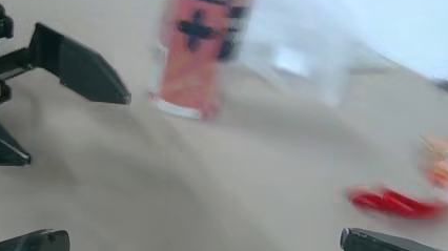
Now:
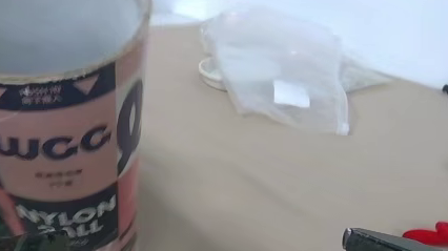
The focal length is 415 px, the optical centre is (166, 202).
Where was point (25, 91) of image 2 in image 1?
moved
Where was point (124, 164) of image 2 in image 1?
moved
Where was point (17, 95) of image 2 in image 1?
moved
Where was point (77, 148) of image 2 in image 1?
moved
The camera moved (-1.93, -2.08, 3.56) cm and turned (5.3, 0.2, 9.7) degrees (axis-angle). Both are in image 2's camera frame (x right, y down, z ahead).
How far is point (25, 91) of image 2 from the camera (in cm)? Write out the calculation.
Match in image 1: it moved, so can't triangulate
Estimated depth ≈ 11.4 cm
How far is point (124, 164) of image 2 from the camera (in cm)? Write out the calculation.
Match in image 1: it moved, so can't triangulate
Estimated depth ≈ 16.1 cm
